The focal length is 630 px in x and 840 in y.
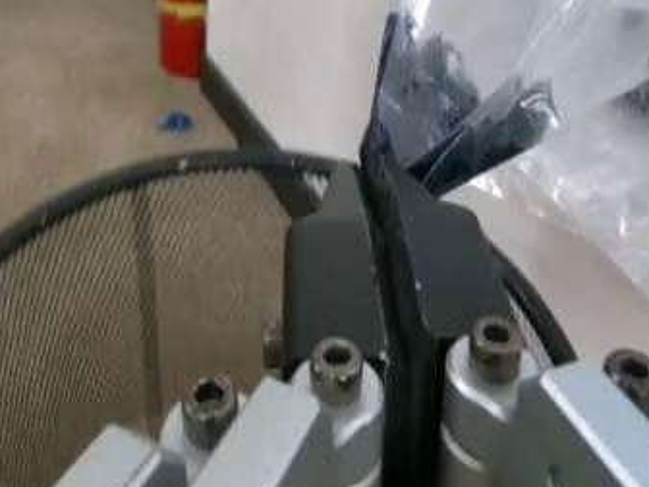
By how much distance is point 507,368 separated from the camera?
0.089m

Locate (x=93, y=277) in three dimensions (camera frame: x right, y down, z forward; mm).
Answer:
(-107, 12, 286)

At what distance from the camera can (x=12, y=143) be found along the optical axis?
0.822 meters

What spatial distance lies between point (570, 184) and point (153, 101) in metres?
0.750

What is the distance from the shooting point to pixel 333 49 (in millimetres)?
649

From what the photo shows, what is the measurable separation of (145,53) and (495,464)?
1078 millimetres

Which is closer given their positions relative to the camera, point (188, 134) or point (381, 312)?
point (381, 312)

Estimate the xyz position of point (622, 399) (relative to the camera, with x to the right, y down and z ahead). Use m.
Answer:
(0.035, 0.014, 0.076)

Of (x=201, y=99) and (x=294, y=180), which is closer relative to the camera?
(x=294, y=180)

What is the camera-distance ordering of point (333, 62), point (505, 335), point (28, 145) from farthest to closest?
point (28, 145) > point (333, 62) > point (505, 335)

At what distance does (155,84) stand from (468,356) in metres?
0.968

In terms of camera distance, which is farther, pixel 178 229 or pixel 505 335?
pixel 178 229

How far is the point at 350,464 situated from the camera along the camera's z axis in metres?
0.085

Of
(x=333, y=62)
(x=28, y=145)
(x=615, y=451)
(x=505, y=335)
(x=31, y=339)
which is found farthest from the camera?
(x=28, y=145)

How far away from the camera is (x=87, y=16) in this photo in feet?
3.798

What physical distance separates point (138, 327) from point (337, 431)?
0.805 feet

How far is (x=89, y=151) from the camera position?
0.830 m

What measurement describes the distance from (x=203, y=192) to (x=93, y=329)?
0.071 meters

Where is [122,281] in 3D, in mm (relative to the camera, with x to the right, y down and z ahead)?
(-98, 13, 298)

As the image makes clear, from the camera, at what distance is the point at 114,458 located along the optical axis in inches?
2.98

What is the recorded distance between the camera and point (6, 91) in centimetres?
91.6

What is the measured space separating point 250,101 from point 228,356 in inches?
21.69

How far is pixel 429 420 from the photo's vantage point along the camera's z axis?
9.8 centimetres
